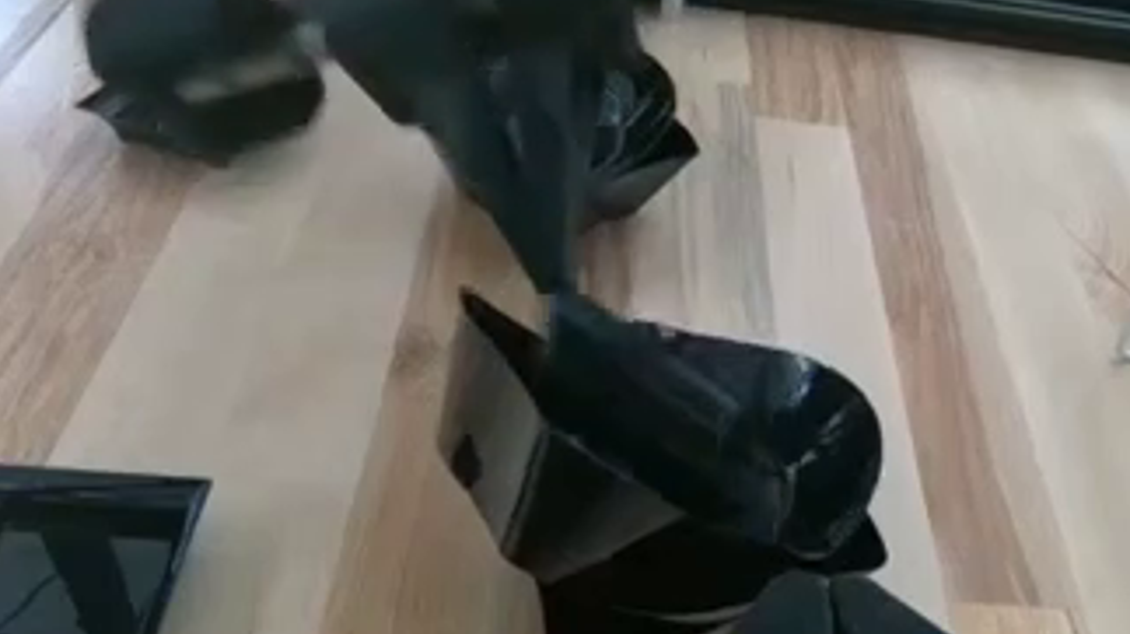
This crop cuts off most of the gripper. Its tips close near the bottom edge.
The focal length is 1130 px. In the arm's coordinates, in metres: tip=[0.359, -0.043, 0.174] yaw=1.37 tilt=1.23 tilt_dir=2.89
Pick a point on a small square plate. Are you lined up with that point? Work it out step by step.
Small square plate: at (36, 590)
Spot straight below the gripper: below the picture
Gap right in the picture ≈ -0.161 m
Gap up in the picture ≈ 0.117 m
Picture right, in the arm's axes = (cos(yaw), sin(yaw)) = (cos(1.37), sin(1.37)) = (0.199, 0.980)
Picture up, in the arm's axes = (-sin(yaw), cos(yaw)) = (-0.980, 0.199)
Move = gap right × picture right + gap up × picture up = -0.161 × (0.199, 0.980) + 0.117 × (-0.980, 0.199) = (-0.147, -0.134) m
New position = tip + move = (0.359, -0.043) + (-0.147, -0.134) = (0.212, -0.177) m
Distance to move = √((-0.147)² + (-0.134)²) = 0.199 m
Lined up (within 0.02 m)? 0.199 ≥ 0.02, so no
